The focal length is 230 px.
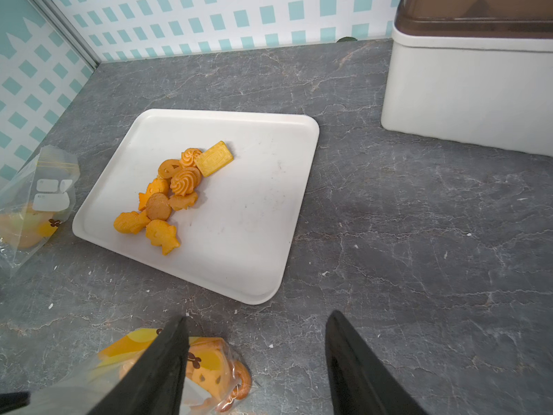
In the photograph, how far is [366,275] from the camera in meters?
0.273

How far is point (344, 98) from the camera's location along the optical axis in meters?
0.389

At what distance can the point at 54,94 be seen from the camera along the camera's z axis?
0.601 meters

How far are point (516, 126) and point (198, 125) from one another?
1.435 feet

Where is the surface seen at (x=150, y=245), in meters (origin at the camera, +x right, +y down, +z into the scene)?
(-0.194, 0.054, 0.339)

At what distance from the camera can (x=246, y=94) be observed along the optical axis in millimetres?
444

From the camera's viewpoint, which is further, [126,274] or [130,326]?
[126,274]

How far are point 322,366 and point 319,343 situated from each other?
0.019 metres

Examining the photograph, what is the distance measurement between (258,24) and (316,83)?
22.0cm

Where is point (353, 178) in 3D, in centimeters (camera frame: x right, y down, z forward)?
(10.2, -3.8, 32.6)

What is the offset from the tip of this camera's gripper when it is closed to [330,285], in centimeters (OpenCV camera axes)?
(6.9, 3.4, 17.9)

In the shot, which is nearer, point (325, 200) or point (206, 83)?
point (325, 200)

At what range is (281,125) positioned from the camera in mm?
386

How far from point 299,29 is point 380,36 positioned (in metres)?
0.162

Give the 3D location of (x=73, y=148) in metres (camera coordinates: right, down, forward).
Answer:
(-0.470, -0.128, 0.488)

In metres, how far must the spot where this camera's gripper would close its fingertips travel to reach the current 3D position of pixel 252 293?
0.196

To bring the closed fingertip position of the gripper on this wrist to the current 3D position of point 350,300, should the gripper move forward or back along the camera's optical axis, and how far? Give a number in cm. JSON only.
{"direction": "forward", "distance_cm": 16.9}

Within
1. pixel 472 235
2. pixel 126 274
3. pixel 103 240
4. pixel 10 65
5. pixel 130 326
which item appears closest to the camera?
pixel 472 235

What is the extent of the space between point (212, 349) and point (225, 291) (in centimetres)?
6.8

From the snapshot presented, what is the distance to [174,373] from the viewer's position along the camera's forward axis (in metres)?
0.084

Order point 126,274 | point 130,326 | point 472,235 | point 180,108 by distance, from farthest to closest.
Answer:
point 180,108, point 126,274, point 130,326, point 472,235

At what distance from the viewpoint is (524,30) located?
19.8cm

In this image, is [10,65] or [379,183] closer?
[379,183]

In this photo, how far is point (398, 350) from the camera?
0.241 m

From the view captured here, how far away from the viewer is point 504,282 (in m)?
0.250

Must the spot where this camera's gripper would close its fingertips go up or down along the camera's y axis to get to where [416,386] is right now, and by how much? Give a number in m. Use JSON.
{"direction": "down", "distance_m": 0.102}

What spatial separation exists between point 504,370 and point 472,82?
24.5cm
